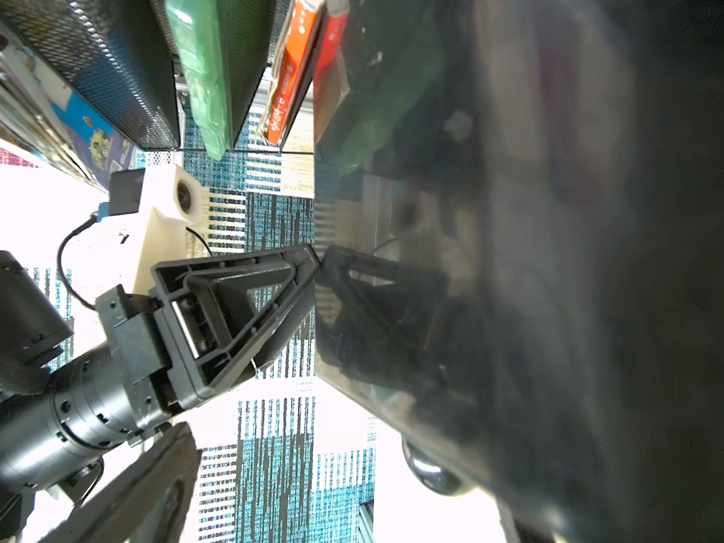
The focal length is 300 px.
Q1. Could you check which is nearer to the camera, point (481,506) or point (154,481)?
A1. point (154,481)

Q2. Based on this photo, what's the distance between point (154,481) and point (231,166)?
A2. It's about 541mm.

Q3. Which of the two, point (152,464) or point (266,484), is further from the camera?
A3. Point (266,484) is deeper.

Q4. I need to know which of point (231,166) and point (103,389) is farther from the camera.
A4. That's point (231,166).

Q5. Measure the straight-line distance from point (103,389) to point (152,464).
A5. The distance is about 117mm.

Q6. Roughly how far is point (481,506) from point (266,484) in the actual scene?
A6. Best guess: 430mm.

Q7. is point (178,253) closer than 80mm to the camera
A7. No

